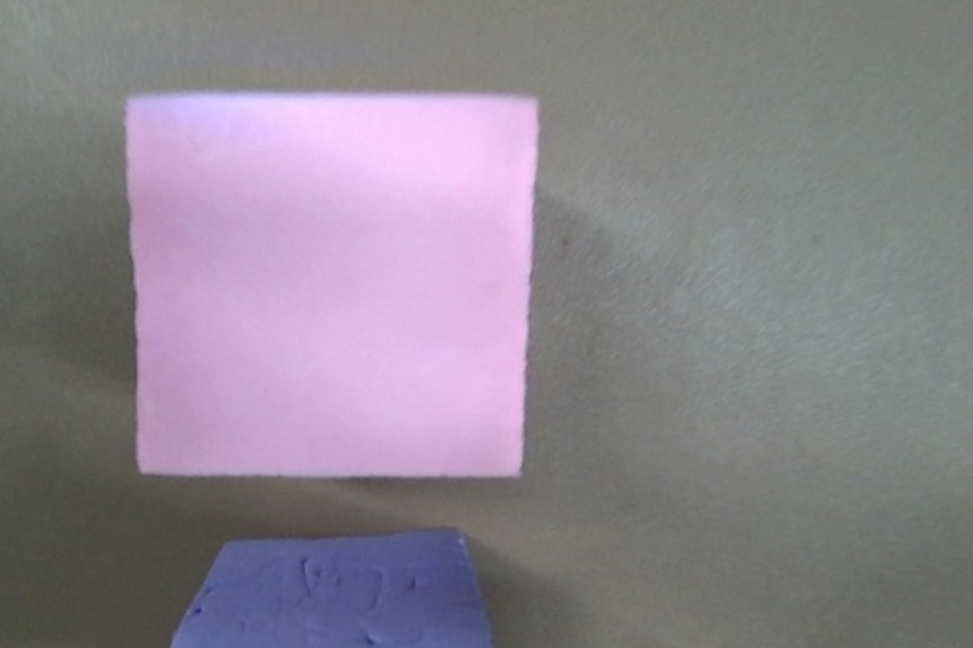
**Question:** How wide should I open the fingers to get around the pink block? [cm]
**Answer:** 6.0 centimetres.

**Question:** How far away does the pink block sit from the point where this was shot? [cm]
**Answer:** 11.5 centimetres.

